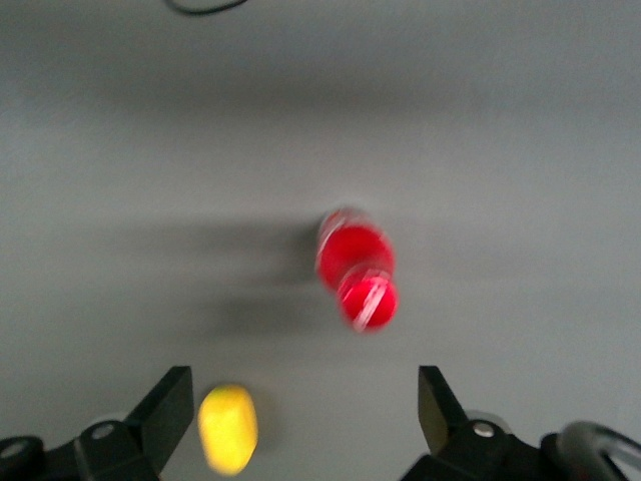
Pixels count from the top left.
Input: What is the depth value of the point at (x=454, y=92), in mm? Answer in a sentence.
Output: Measured from the camera, the point at (x=454, y=92) is 331 millimeters away.
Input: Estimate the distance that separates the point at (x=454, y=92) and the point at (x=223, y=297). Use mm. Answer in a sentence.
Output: The straight-line distance between the point at (x=454, y=92) and the point at (x=223, y=297) is 275 millimeters.
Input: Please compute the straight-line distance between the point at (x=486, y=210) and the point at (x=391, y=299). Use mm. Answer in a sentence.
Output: As the crow flies, the point at (x=486, y=210) to the point at (x=391, y=299) is 217 millimeters.
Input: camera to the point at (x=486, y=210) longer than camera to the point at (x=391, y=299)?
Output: yes
